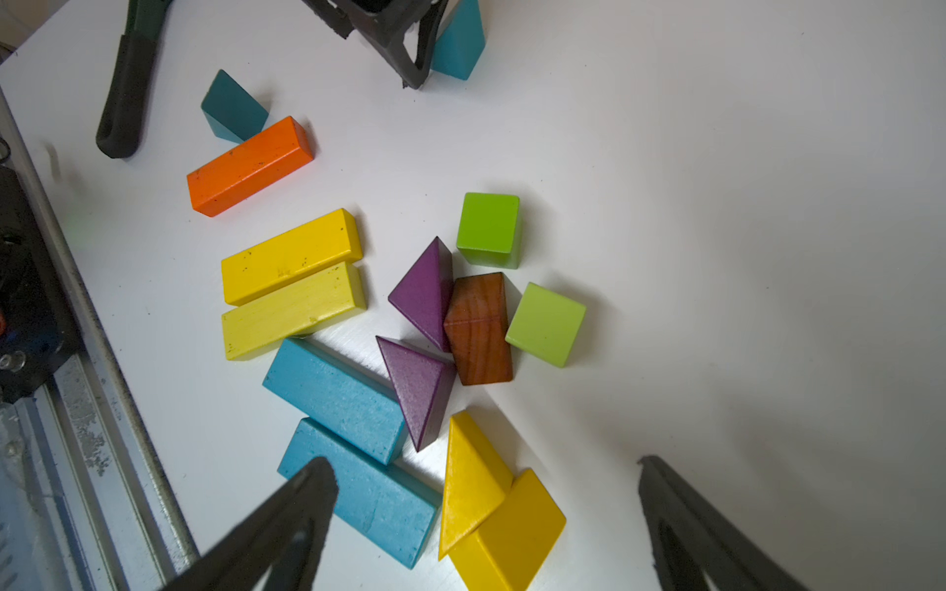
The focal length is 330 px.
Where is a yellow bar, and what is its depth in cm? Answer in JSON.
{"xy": [297, 311], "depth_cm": 20.2}
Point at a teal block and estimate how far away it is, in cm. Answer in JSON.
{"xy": [330, 390], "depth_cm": 18.8}
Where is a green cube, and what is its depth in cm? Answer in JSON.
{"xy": [547, 321], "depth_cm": 15.8}
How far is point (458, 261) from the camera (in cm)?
20.2
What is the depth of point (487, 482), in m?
0.15
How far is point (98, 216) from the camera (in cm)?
26.2
